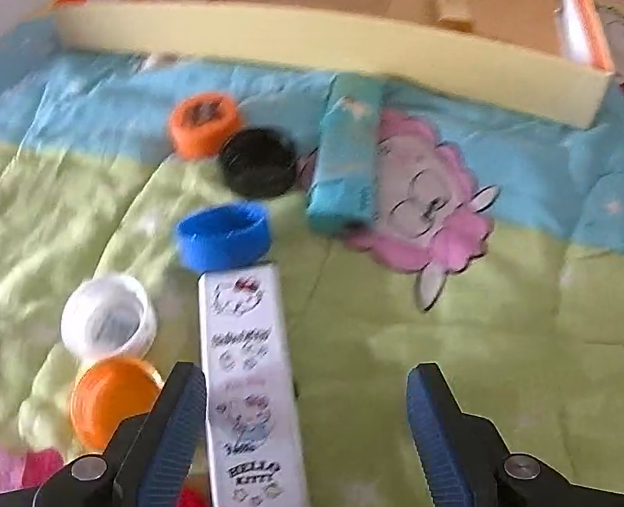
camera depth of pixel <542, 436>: 12.4 centimetres
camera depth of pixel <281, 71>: 21.7 centimetres
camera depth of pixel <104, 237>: 17.2 centimetres
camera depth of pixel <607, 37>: 24.6 centimetres
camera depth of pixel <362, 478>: 12.1 centimetres
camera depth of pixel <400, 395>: 13.5 centimetres
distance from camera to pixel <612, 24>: 25.6 centimetres
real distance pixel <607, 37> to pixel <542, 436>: 25.9 centimetres
